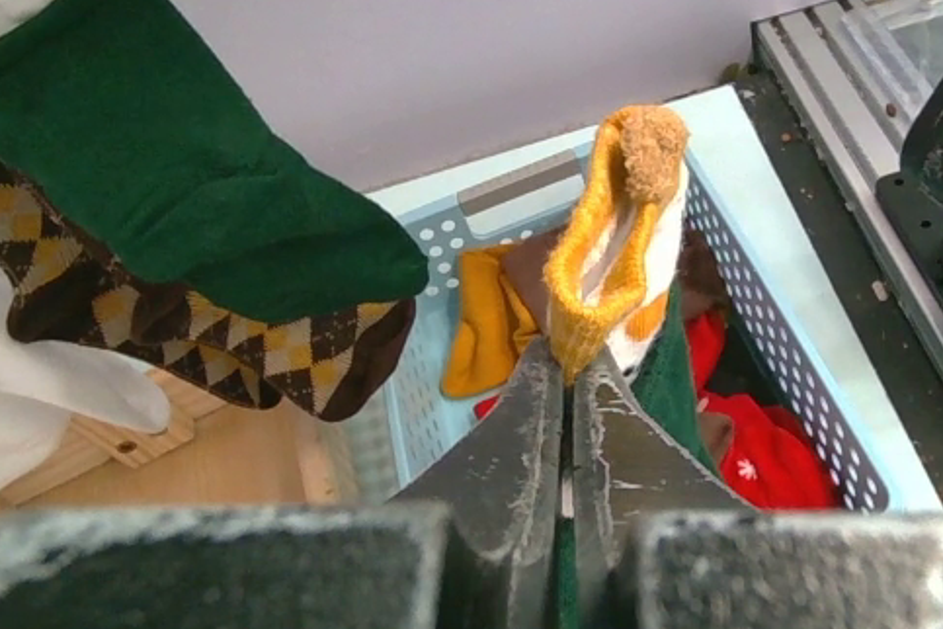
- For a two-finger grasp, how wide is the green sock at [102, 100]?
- About 2.5 in.
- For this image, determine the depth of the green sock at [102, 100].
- It's roughly 9.7 in from the lens.
